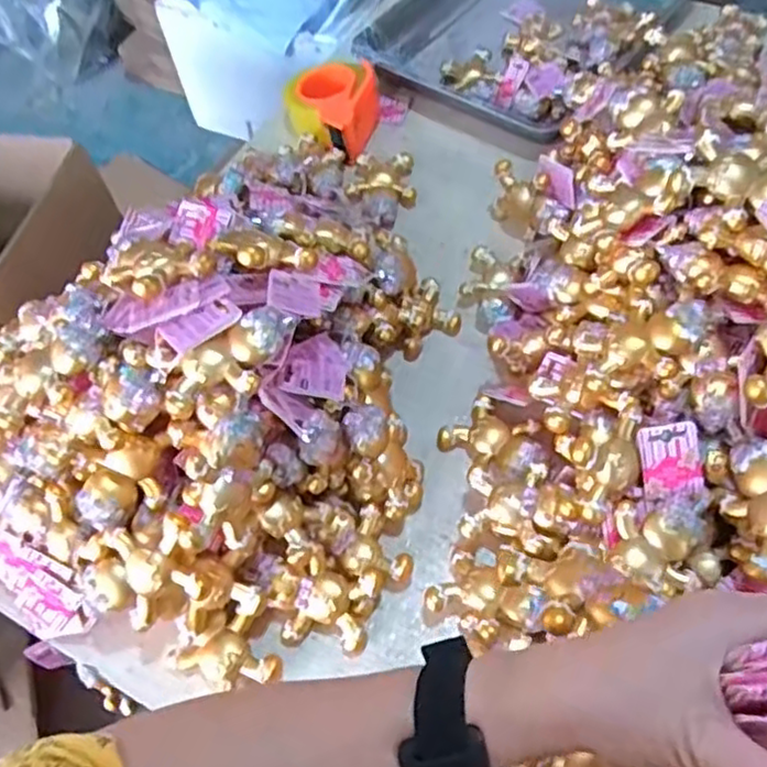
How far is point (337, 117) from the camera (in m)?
0.93
